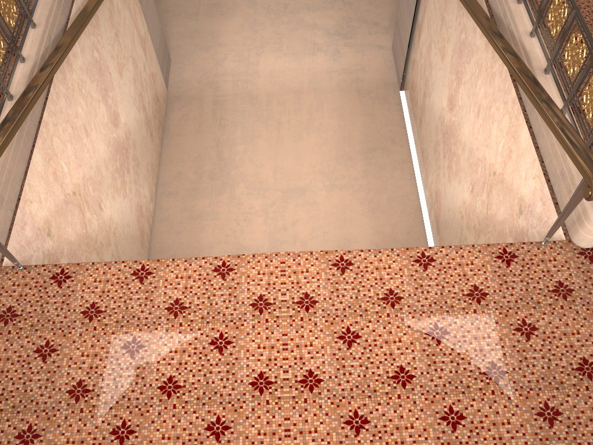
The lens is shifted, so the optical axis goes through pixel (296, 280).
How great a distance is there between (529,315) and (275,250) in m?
4.25

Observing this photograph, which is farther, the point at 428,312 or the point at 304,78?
the point at 304,78

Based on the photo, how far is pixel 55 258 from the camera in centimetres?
440

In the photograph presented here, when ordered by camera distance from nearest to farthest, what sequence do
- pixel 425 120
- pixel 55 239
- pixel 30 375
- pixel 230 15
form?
1. pixel 30 375
2. pixel 55 239
3. pixel 425 120
4. pixel 230 15

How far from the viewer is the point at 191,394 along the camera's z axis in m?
3.13

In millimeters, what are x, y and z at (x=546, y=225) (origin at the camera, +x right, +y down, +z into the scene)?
(1885, -418, 3848)

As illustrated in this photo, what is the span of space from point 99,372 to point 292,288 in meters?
1.35

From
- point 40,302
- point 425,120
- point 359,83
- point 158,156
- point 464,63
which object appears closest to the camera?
point 40,302

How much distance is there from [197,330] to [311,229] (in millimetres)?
4153

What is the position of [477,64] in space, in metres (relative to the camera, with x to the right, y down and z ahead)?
(1.81, -2.17, 5.11)

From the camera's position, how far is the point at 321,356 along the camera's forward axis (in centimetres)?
323

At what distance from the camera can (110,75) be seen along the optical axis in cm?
596

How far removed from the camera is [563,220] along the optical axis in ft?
10.8

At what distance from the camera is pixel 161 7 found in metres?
9.76

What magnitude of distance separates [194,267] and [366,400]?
1478 mm

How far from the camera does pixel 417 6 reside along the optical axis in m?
7.36

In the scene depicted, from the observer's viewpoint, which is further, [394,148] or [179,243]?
[394,148]

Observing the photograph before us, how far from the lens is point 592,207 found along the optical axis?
11.1ft

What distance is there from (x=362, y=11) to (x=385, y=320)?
8.16m

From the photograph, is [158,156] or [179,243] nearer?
[179,243]

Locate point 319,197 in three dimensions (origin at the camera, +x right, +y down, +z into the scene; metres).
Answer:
(0.35, -1.23, 7.52)

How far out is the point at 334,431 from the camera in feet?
9.86

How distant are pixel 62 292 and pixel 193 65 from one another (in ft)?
22.0
